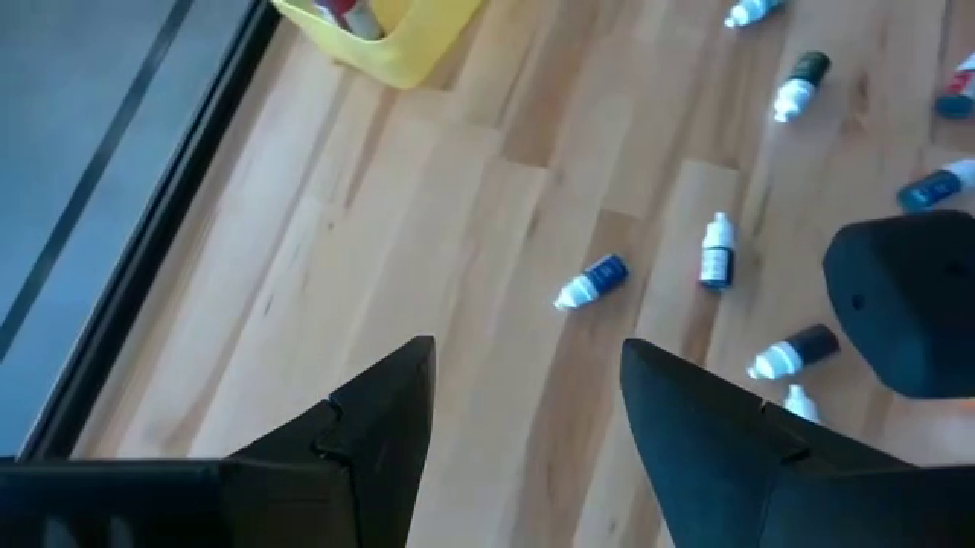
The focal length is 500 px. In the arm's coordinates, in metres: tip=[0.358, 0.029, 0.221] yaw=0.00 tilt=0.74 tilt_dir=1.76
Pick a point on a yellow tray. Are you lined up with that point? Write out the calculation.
Yellow tray: pixel (424, 23)
Going straight down, the gripper lands at: (567, 432)
Gap right in the picture: about -0.085 m
Gap up in the picture: about 0.285 m
Picture right, in the arm's axes = (cos(yaw), sin(yaw)) = (cos(0.00), sin(0.00)) = (1.000, 0.000)
Picture up, in the arm's axes = (-sin(yaw), cos(yaw)) = (0.000, 1.000)
Move = gap right * picture right + gap up * picture up = -0.085 * (1.000, 0.000) + 0.285 * (0.000, 1.000) = (-0.085, 0.285) m
New position = tip + move = (0.358, 0.029) + (-0.085, 0.285) = (0.273, 0.314) m
Length of the move = sqrt((-0.085)^2 + 0.285^2) = 0.297 m
Lined up (within 0.02 m)? 0.297 >= 0.02, so no
